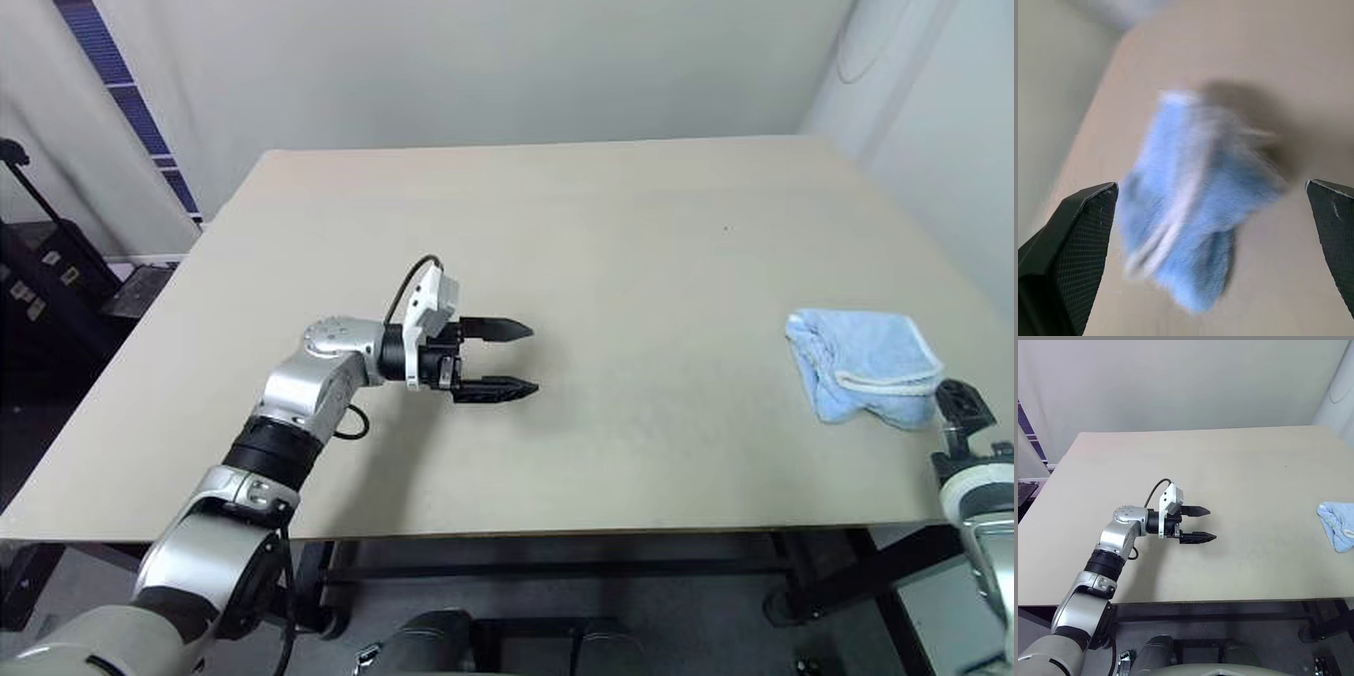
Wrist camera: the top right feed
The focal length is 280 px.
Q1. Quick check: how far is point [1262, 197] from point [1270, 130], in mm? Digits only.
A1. 42

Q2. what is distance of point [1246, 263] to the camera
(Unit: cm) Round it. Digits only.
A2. 16

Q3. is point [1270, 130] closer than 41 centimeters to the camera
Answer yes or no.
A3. yes

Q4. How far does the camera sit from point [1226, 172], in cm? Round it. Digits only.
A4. 16

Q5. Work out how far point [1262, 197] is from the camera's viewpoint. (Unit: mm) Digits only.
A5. 159

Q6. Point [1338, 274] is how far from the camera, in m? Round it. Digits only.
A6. 0.08

